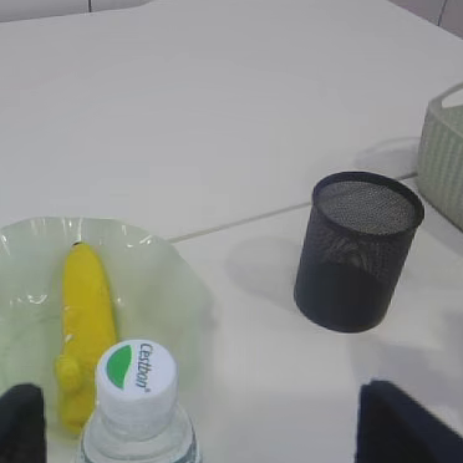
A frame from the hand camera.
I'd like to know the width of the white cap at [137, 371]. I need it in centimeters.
3.1 centimetres
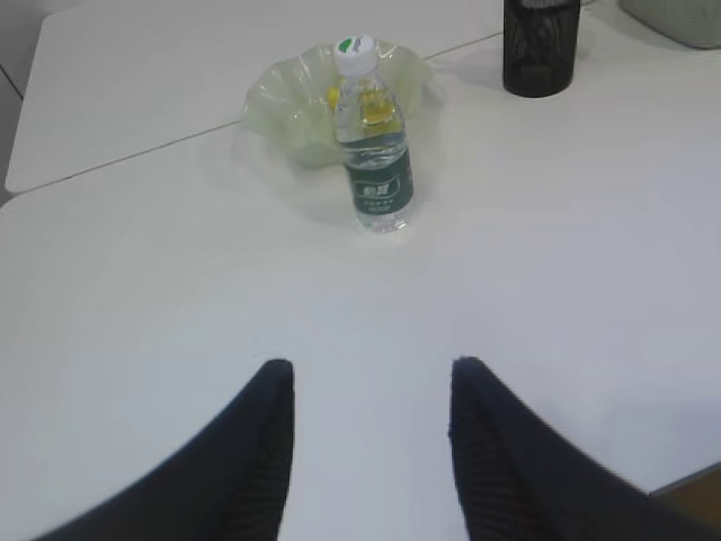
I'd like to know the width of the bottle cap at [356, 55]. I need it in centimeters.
3.2 centimetres
